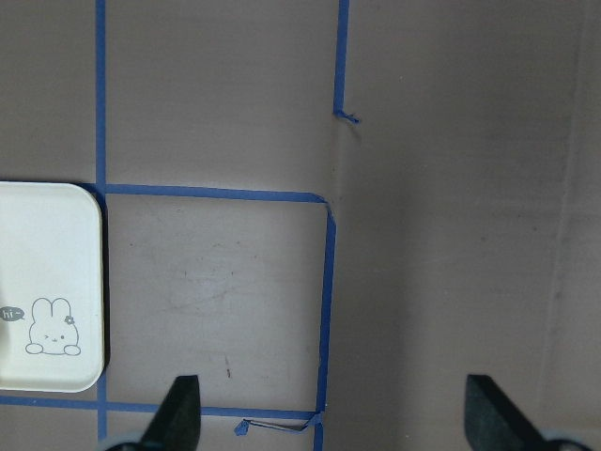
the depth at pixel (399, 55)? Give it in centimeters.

43.4 centimeters

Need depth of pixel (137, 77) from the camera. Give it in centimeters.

43.7 centimeters

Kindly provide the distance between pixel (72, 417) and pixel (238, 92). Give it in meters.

0.397 meters

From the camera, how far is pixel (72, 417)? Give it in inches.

18.9 inches

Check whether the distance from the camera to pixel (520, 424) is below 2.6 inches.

no

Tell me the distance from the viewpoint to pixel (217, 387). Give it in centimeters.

47.5 centimeters

